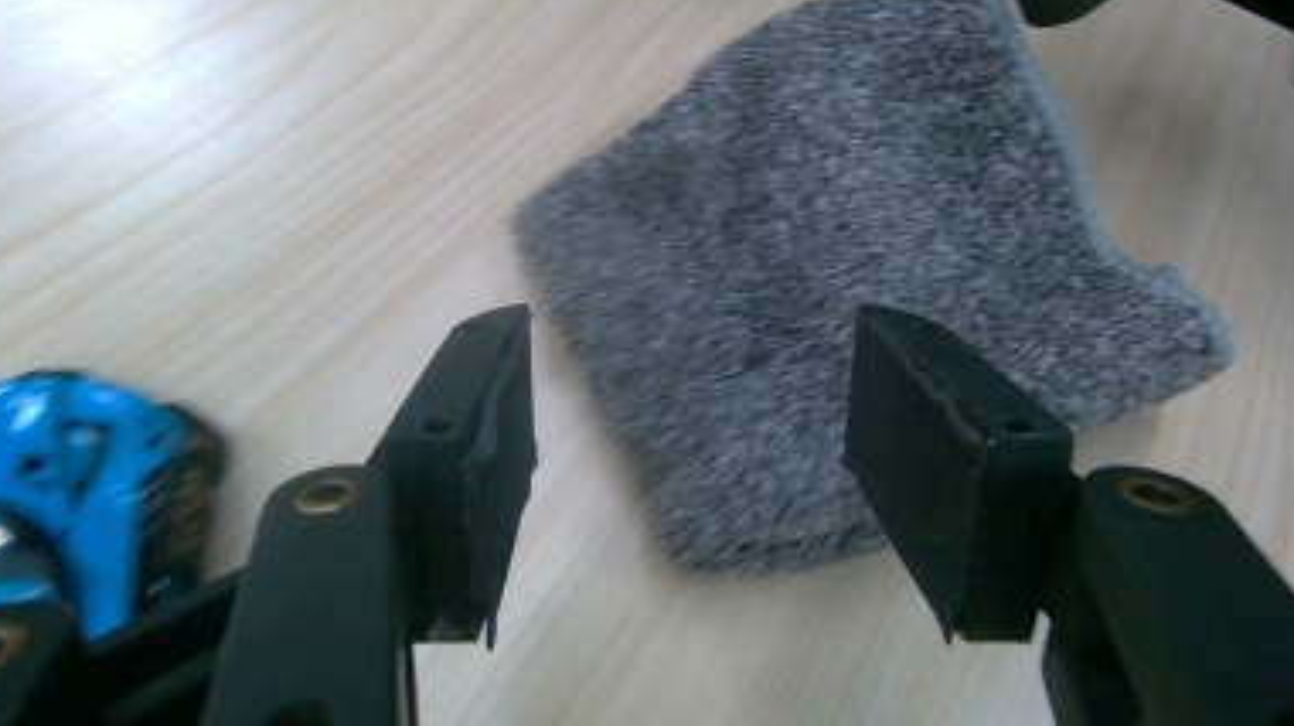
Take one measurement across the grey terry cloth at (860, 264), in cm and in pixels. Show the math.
True size ≈ 12.5 cm
Opposite edges: (597, 396), (1073, 158)
Size in pixels = √((1073 - 597)² + (396 - 158)²) = 532 px
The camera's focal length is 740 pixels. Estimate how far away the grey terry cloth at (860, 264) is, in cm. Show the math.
Distance from the camera = focal length · true size / size in pixels = 740 · 12.5 / 532 = 17.4 cm
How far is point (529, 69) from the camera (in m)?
0.24
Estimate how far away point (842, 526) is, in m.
0.15
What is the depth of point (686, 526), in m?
0.15
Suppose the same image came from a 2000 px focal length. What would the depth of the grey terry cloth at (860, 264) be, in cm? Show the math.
Distance from the camera = focal length · true size / size in pixels = 2000 · 12.5 / 532 = 47.0 cm
